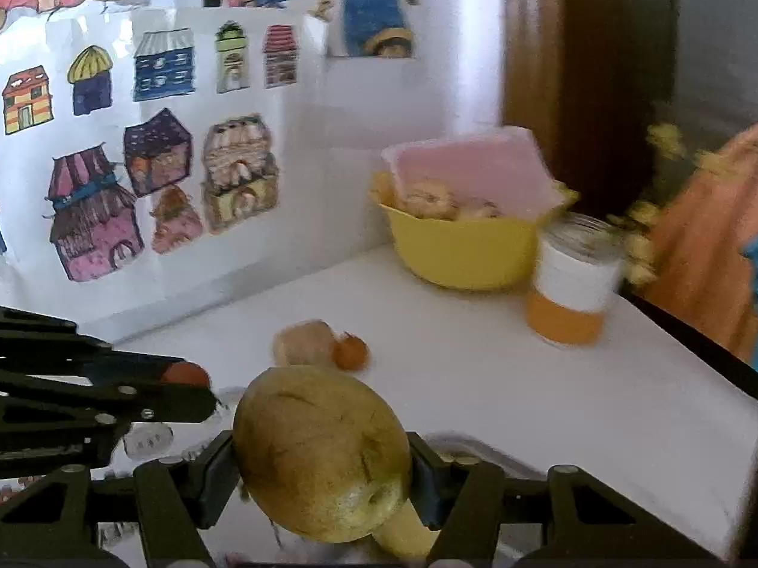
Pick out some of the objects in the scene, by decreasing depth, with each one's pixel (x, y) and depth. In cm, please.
1. pink plastic container: [504, 166]; 40.4 cm
2. yellow plastic bowl: [495, 253]; 38.8 cm
3. small orange fruit: [351, 353]; 35.5 cm
4. light brown potato: [312, 342]; 33.4 cm
5. yellow fruit: [404, 536]; 20.7 cm
6. small orange fruit: [183, 372]; 20.7 cm
7. yellow fruit: [323, 455]; 10.3 cm

